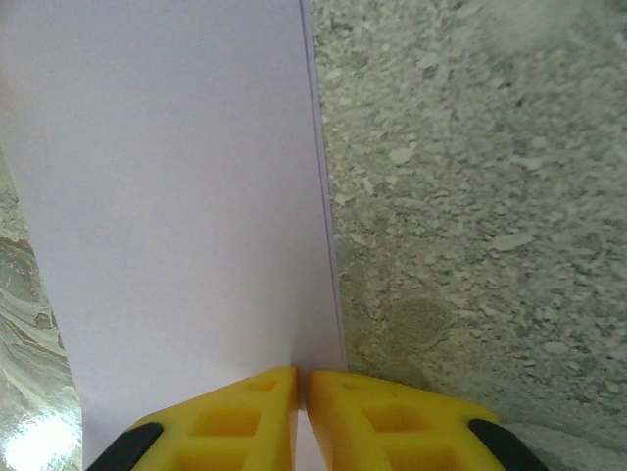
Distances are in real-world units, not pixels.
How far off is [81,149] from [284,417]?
0.08 meters

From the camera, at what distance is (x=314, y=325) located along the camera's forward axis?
0.08 meters

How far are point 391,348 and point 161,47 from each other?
0.250ft

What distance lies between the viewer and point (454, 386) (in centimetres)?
7.6

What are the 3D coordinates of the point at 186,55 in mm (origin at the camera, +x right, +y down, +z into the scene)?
(-25, -35, 74)

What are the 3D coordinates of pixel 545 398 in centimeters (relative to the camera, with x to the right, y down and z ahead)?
(4.2, 3.0, 6.9)

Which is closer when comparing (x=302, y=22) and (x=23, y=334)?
(x=302, y=22)

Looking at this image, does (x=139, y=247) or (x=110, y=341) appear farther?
(x=110, y=341)

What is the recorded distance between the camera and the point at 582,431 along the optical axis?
0.07 meters

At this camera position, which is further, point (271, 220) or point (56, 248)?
point (56, 248)

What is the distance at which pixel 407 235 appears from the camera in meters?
0.07

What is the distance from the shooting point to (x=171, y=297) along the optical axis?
0.10 metres

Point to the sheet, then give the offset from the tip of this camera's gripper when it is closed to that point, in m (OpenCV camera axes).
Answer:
(176, 197), offset (-0.032, -0.044, -0.007)

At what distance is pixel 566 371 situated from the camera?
6.6 cm

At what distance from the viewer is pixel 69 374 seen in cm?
13.7

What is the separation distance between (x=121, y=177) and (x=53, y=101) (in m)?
0.03

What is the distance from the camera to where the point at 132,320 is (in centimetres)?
10.9

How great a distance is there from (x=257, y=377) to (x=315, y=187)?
0.04 metres
